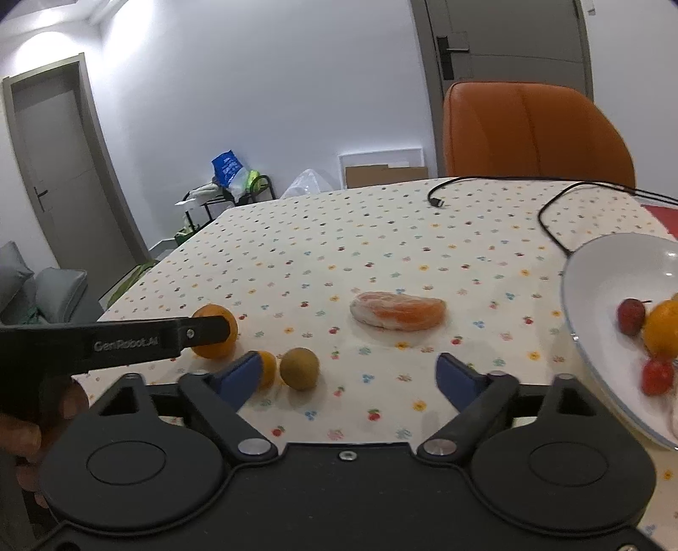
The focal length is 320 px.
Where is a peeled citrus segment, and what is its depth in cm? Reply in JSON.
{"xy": [398, 311], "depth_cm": 21.0}
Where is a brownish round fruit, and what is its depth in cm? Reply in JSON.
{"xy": [300, 368], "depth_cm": 18.3}
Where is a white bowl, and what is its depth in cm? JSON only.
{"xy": [593, 271], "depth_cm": 18.0}
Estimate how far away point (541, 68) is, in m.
1.058
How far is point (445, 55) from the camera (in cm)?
118.6
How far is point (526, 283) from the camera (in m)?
0.227
